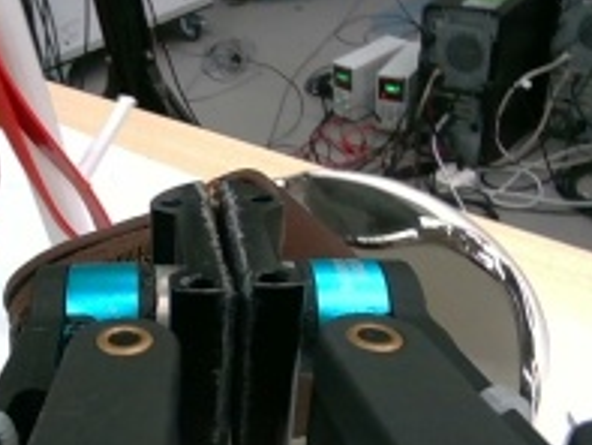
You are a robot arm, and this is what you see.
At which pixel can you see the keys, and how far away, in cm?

No keys visible

depth from camera for the bowl at (x=461, y=284)
Give it in cm.

18

Can you tell if the surface at (x=133, y=34) is closer to the camera than the surface at (x=196, y=22)? True or false?

True

